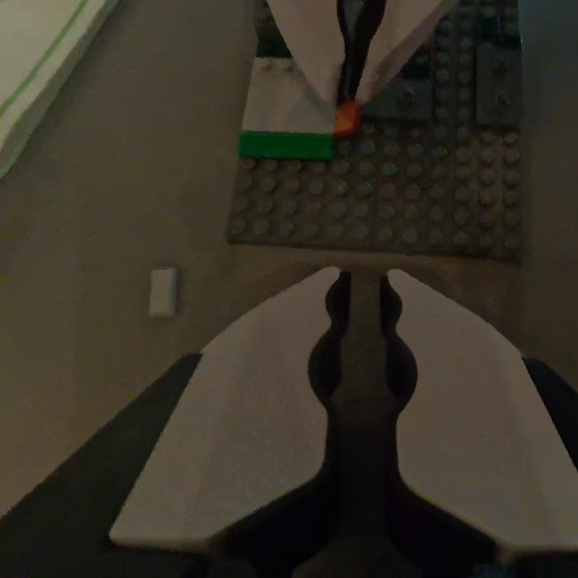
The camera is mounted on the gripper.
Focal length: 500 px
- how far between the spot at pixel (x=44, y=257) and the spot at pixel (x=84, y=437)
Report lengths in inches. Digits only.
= 2.5
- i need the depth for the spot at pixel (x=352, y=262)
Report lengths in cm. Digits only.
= 16.3
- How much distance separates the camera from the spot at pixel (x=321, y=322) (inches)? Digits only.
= 4.1
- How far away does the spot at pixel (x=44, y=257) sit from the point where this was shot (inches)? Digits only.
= 7.2
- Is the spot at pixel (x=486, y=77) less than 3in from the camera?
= no
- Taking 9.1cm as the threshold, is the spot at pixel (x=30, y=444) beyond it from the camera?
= yes
